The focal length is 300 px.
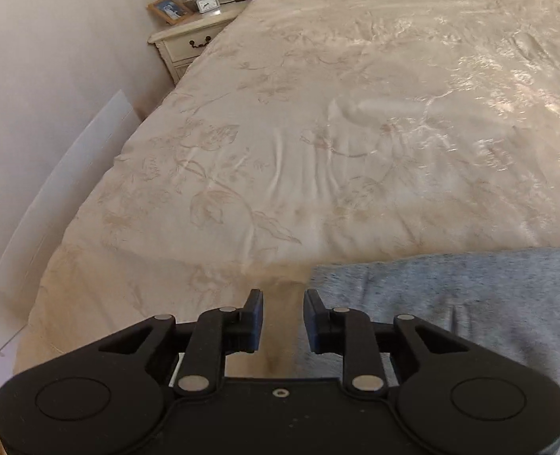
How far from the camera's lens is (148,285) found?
0.852ft

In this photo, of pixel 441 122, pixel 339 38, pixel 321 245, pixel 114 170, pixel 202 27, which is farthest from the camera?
pixel 202 27

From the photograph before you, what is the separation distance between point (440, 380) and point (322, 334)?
4.9cm

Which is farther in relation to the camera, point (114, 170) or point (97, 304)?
point (114, 170)

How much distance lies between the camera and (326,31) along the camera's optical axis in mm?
531

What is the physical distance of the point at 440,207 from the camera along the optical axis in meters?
0.239

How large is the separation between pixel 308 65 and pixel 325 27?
0.734 feet

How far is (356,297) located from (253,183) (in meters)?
0.157

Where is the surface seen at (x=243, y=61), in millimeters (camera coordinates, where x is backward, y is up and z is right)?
(-491, 312, -68)

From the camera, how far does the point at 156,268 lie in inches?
10.54

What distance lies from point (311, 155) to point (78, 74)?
107.7 cm

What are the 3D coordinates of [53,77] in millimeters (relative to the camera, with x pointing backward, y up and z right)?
(-712, 536, -811)

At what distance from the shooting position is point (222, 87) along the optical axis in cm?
44.2

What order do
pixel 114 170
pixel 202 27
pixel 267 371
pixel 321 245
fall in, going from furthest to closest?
1. pixel 202 27
2. pixel 114 170
3. pixel 321 245
4. pixel 267 371

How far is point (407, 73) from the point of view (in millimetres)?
377

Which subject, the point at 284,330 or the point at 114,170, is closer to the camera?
the point at 284,330

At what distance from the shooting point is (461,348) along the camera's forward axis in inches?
2.75

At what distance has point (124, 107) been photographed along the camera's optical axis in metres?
1.048

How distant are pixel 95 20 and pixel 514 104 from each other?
139.6 cm

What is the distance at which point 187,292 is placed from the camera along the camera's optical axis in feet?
0.808

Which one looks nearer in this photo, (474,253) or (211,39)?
(474,253)

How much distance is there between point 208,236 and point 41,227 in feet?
2.853

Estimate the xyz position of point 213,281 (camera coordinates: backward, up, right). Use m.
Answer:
(-0.247, -0.046, -0.058)
